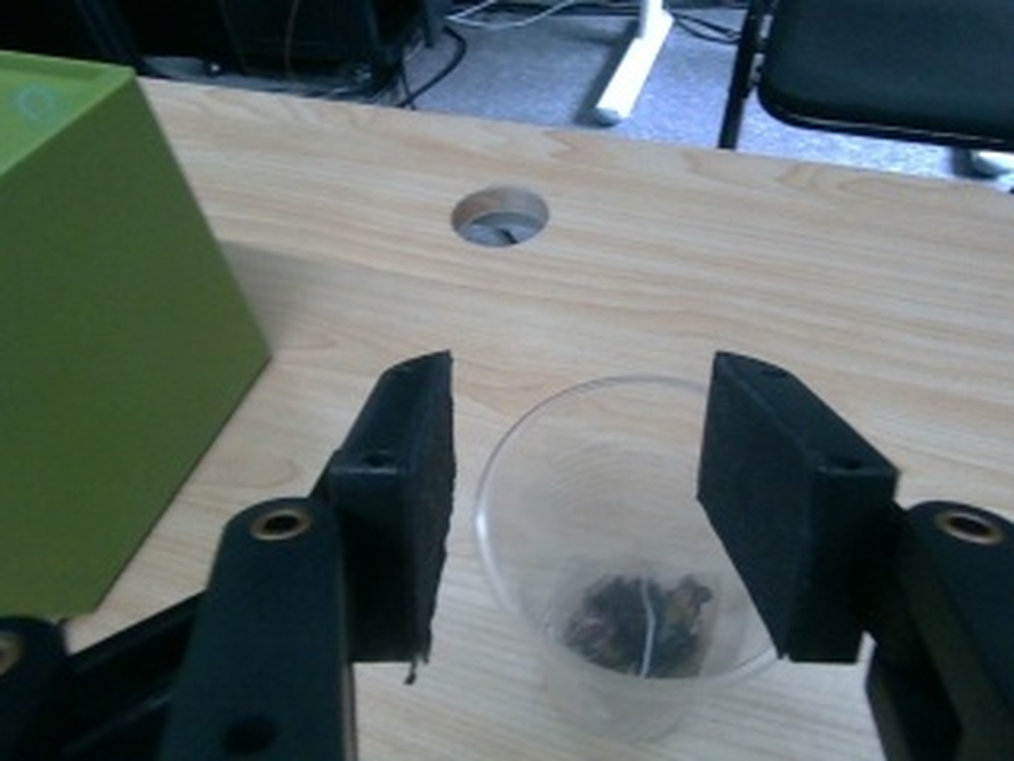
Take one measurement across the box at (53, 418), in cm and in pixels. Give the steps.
True size: about 16.9 cm
Edges: (53, 61), (53, 613)
Size in pixels = 613 - 61 = 552 px
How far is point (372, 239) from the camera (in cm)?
34.5
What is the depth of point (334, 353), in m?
0.297
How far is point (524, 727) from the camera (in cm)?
20.0
